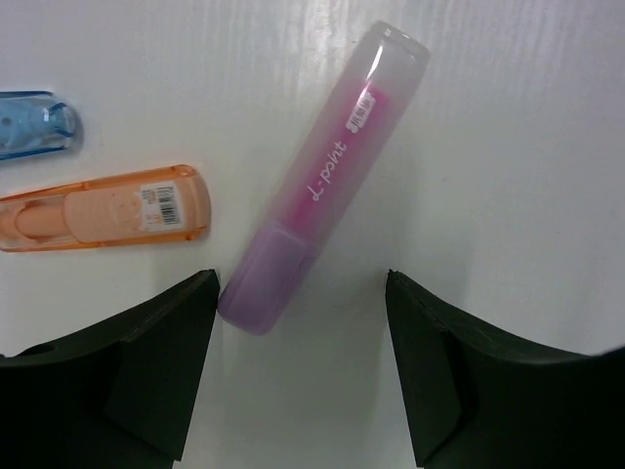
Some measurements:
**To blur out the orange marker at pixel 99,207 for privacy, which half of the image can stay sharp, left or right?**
right

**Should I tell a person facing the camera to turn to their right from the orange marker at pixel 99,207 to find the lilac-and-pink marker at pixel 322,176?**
no

